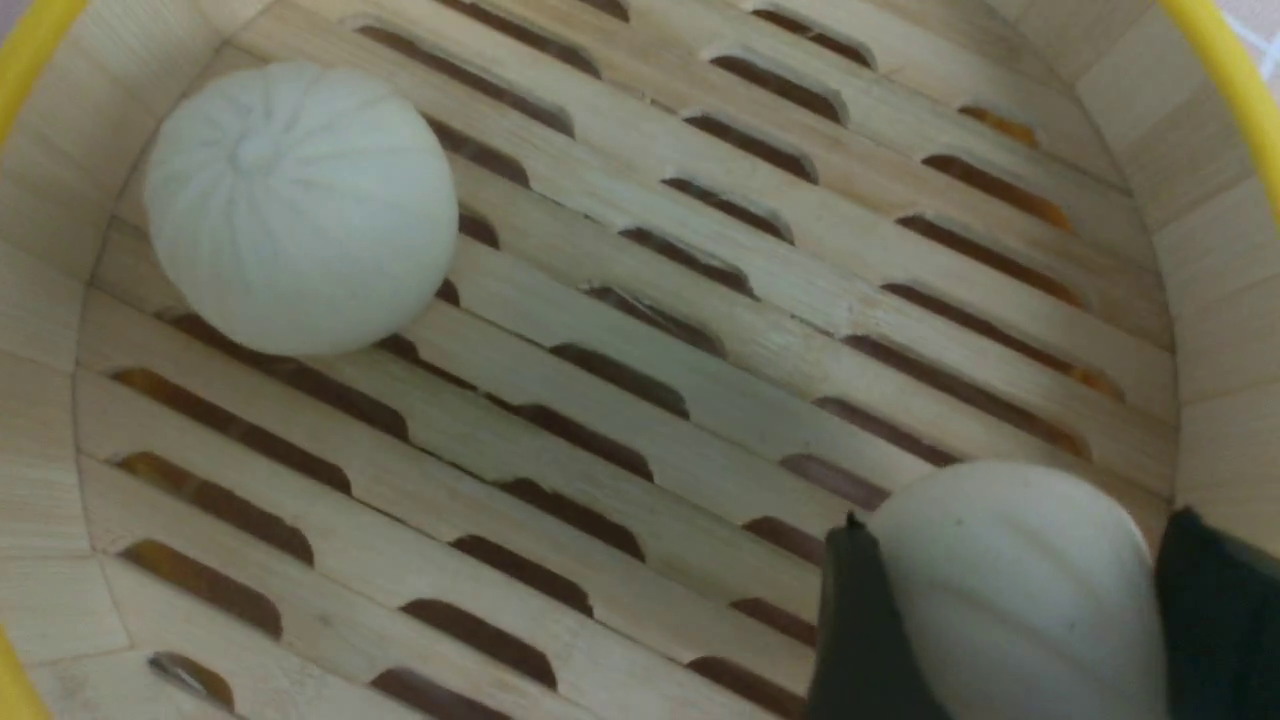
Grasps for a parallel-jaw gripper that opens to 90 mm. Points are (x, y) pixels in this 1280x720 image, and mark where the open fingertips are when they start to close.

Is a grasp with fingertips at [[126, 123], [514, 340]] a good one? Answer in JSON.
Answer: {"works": false, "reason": "blocked"}

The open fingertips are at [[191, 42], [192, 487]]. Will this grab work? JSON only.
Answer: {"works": false, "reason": "slips"}

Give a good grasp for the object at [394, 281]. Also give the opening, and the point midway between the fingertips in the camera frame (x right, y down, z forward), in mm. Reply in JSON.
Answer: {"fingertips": [[140, 339], [491, 124]], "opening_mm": 74, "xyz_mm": [-61, -28, 167]}

